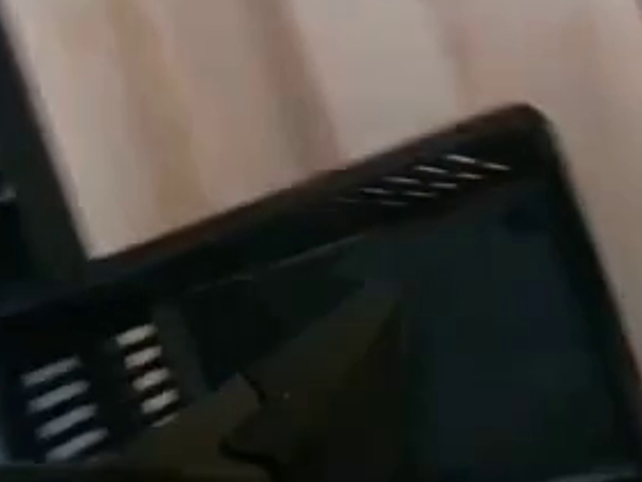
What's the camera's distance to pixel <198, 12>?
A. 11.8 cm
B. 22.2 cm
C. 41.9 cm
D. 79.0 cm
B.
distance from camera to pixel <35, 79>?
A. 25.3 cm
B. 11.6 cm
A.
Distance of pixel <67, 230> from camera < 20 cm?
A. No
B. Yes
A.
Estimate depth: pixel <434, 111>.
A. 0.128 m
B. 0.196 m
B.
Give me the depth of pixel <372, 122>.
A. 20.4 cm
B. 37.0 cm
A.
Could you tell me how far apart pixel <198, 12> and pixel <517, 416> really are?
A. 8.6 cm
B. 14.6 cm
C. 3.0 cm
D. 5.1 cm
B.
